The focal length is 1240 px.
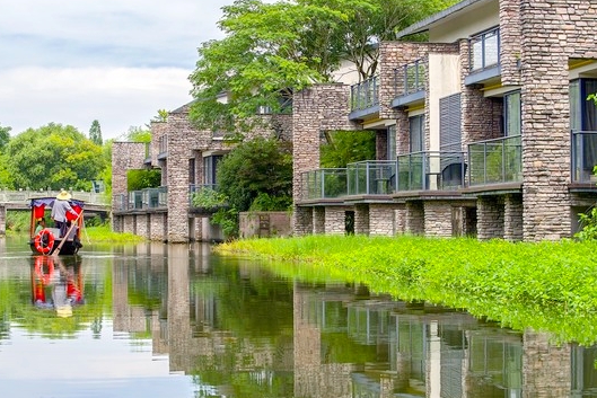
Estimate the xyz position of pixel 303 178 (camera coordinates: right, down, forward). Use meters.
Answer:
(0.19, -0.85, 51.69)

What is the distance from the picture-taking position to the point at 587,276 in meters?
18.7

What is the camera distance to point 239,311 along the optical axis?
19.6m

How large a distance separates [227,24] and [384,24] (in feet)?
24.8

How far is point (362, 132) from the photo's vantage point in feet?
173

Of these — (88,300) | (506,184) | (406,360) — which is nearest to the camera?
(406,360)

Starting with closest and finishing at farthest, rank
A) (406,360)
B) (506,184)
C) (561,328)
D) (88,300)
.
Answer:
(406,360) < (561,328) < (88,300) < (506,184)

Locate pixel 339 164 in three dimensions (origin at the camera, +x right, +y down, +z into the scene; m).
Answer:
(1.75, -1.51, 53.58)

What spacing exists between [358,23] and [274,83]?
673 cm

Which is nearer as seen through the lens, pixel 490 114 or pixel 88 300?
pixel 88 300

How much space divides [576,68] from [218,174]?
33.9 m

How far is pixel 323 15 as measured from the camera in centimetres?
5583

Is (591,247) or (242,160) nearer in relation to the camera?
(591,247)

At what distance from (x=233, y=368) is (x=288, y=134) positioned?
1932 inches

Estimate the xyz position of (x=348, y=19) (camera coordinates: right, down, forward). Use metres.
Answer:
(2.25, -8.13, 56.21)

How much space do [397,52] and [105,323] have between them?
2725cm

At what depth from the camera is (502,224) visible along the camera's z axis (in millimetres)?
33810

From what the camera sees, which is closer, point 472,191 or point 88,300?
point 88,300

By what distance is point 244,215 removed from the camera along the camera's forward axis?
56.7 m

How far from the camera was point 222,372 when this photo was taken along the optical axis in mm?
12383

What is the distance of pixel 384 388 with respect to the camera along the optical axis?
11337mm

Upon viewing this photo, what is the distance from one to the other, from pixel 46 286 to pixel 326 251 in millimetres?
11730

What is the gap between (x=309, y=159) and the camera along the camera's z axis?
172ft
